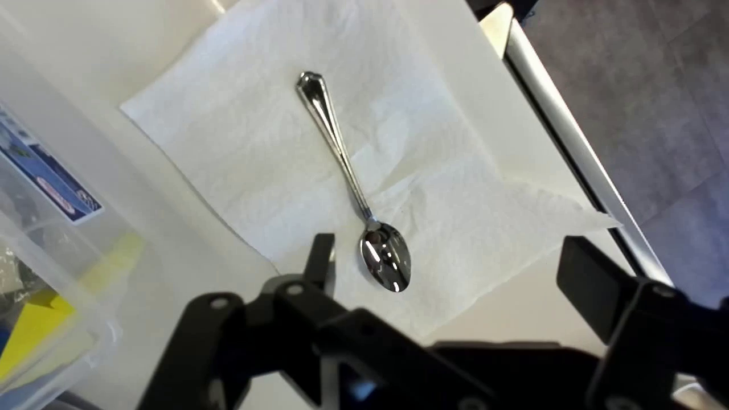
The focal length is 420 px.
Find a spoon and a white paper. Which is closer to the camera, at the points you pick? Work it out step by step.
Spoon: at (383, 248), depth ≈ 31.5 cm
White paper: at (221, 113), depth ≈ 27.7 cm
Compare the depths: 27.7 < 31.5
Answer: white paper
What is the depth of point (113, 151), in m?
0.280
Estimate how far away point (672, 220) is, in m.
1.325
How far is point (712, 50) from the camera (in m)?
1.164
